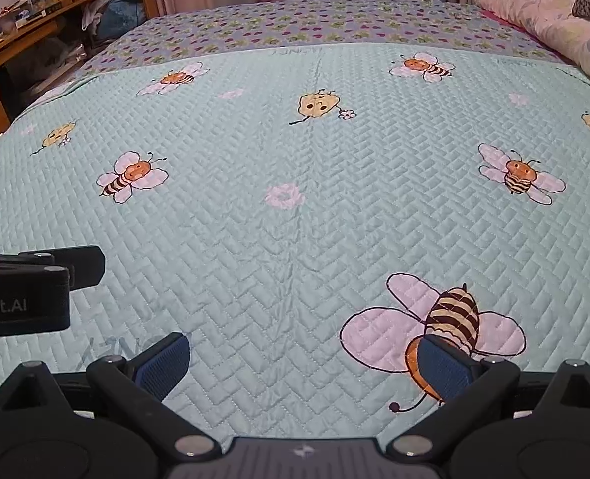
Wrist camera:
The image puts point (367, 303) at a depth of thirty-five centimetres.
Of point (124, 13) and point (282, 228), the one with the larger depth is point (124, 13).
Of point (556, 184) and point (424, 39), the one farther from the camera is point (424, 39).
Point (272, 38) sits one hundred centimetres from the camera.
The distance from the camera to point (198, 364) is thirty-two centimetres.
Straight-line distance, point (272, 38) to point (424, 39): forty-five centimetres.
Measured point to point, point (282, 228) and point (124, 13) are two hundred thirty-three centimetres apart.
